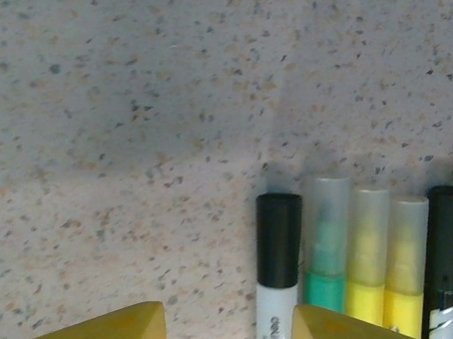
Q: Which way is the black pen cap at (278, 211) from the hand, and how far along each of the hand's axes, in inches? Return JSON. Use signs: + is right and down and forward.
A: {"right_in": 0.7, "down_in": -0.2, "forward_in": 1.7}
Q: Which way is the green highlighter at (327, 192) from the hand, and how far along each of the hand's axes, in inches? Return JSON. Count right and down and forward as positive.
A: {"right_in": 1.3, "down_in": -0.4, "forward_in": 1.9}
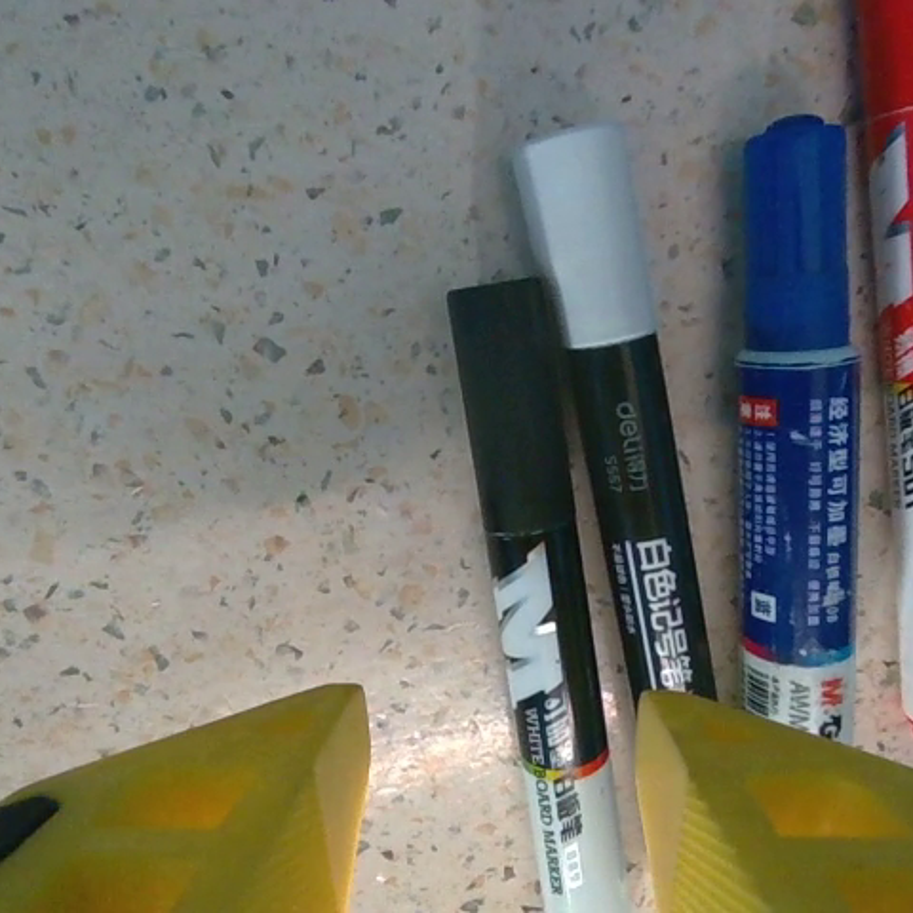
Q: Which way is the white cap at (573, 175) from the hand, and how far along each of the hand's axes, in inches? Return JSON. Count right and down and forward as positive.
A: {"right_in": 0.4, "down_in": -2.4, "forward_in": 1.7}
Q: Which way is the blue cap at (797, 284) from the hand, and how far along each of the hand's axes, in inches? Return JSON. Use signs: + is right and down and forward.
A: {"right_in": 1.8, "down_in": -1.8, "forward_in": 1.8}
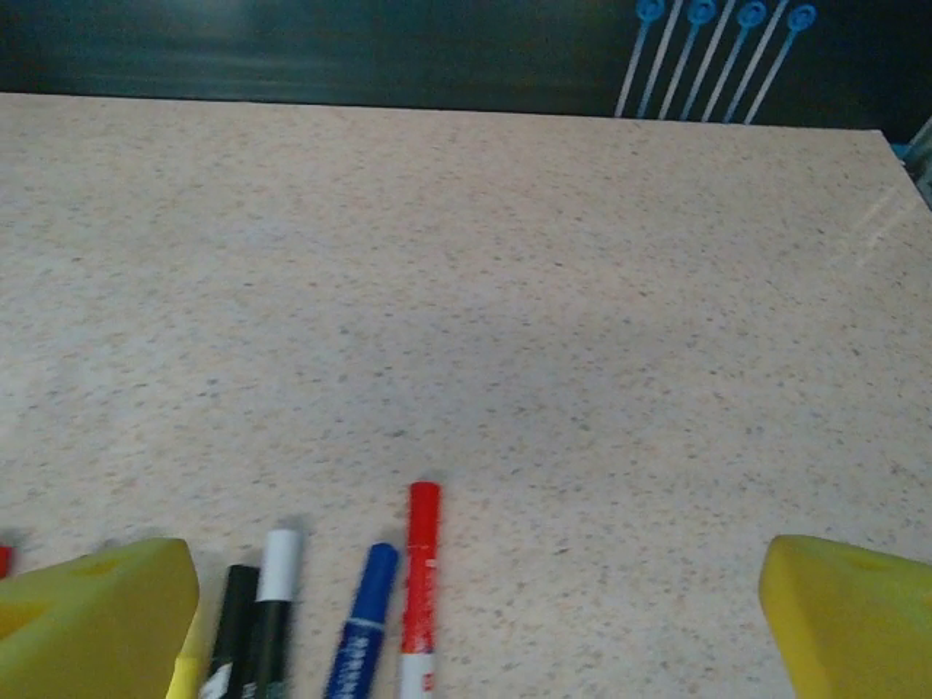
Q: Which way is the blue cap at (373, 593) from the hand, and how far along each of the hand's axes, in inches? Return JSON. Positive means right and down and forward.
A: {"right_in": -1.7, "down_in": 5.2, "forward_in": 4.3}
